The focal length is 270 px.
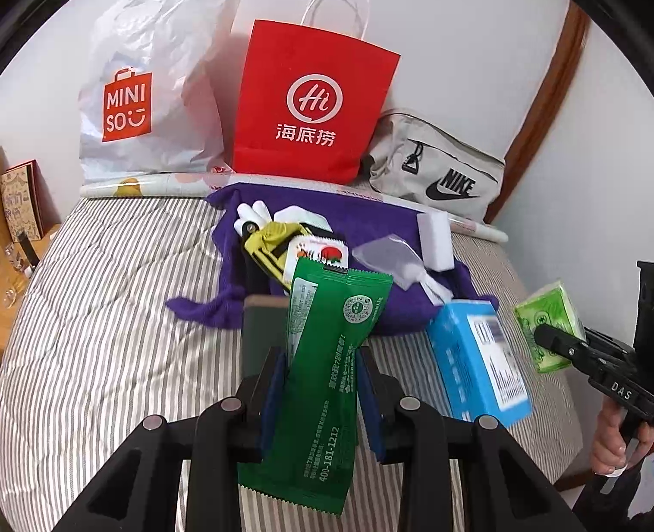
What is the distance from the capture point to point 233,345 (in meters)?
0.23

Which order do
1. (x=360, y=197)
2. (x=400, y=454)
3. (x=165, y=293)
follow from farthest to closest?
(x=360, y=197) → (x=165, y=293) → (x=400, y=454)

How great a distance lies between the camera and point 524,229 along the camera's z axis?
0.61 meters

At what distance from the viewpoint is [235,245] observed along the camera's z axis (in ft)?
0.89

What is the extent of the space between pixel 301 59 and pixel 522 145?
64.9 cm

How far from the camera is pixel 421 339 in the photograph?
304 millimetres

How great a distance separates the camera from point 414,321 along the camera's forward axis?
28.6 centimetres

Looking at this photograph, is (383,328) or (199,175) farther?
(199,175)

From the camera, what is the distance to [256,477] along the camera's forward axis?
0.09m

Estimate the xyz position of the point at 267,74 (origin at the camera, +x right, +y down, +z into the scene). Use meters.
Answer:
(-0.084, -0.284, 0.310)

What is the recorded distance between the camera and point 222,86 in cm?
33.6

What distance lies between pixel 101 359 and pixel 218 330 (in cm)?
13.0

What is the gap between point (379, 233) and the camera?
0.41m

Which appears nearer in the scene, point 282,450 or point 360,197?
point 282,450

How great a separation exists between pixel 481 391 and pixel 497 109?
0.68 metres

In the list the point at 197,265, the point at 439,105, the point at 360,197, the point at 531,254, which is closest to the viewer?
the point at 197,265

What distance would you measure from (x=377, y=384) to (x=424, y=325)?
245mm

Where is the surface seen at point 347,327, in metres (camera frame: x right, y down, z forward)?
(0.010, 0.030, 0.124)

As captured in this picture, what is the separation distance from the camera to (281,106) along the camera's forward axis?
0.35m

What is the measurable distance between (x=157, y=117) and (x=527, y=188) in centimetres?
87.3

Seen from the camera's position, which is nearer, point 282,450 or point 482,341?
point 282,450

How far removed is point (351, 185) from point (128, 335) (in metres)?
0.46

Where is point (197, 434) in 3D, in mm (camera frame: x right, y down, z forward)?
(-36, 46, 56)
